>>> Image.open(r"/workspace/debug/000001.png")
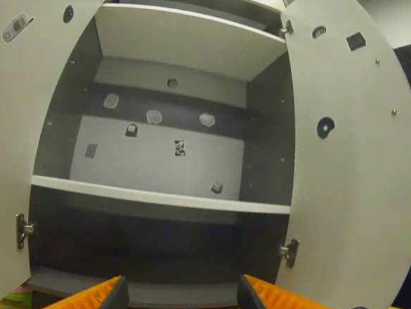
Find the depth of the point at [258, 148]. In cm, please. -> ~55.8 centimeters
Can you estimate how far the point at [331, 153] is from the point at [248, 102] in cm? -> ~38.9 centimeters
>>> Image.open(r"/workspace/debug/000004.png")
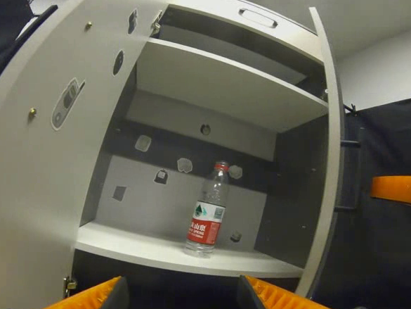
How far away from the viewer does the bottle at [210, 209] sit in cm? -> ~42.3 centimeters
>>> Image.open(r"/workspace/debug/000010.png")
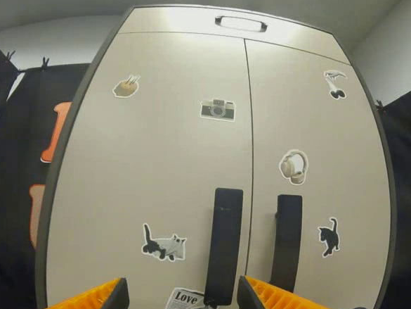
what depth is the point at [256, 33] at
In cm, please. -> ~44.6 centimeters
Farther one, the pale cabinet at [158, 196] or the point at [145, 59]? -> the point at [145, 59]
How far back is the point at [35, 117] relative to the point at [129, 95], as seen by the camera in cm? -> ~38.2 centimeters
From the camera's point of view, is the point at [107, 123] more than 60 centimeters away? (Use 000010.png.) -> no
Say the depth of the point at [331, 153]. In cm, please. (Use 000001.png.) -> ~30.5 centimeters
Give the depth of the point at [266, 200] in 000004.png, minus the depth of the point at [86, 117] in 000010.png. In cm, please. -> 36.0 centimeters
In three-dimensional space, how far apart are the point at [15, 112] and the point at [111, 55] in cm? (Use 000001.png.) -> ~43.6 centimeters
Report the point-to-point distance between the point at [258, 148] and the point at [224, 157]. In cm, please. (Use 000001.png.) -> ~11.0 centimeters
